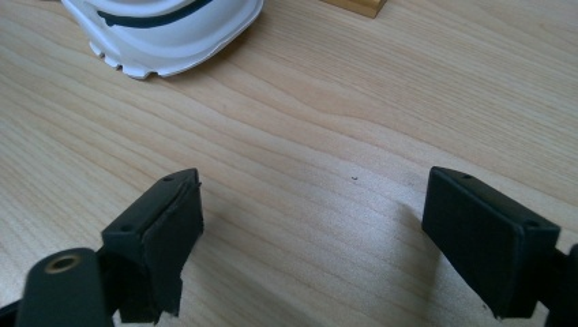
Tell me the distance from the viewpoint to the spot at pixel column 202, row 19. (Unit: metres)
0.116 metres
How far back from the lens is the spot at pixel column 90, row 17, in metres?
0.119 metres
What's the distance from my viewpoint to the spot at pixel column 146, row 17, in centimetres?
11.0 centimetres
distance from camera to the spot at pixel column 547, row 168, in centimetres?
11.4 centimetres
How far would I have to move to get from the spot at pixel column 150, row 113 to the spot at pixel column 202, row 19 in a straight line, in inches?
1.7 inches
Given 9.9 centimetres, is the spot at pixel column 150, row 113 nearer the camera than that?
No
